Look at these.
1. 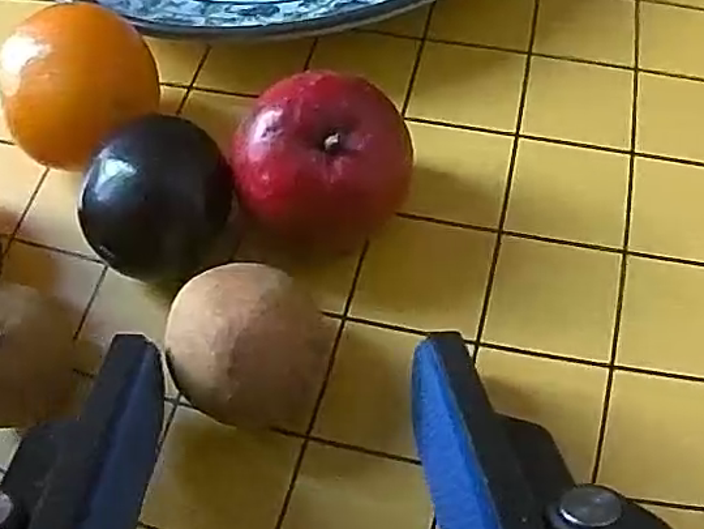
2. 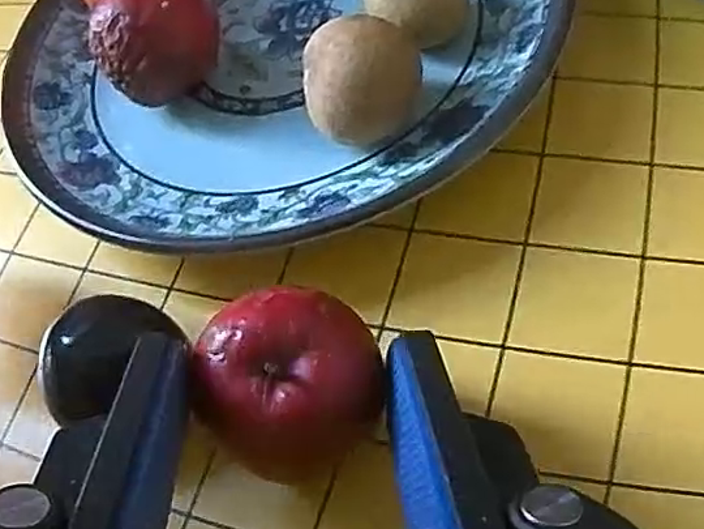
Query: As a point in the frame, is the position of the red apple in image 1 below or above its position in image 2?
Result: above
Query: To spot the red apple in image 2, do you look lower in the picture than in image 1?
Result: yes
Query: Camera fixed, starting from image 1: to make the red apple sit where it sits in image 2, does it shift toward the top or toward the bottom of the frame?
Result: toward the bottom
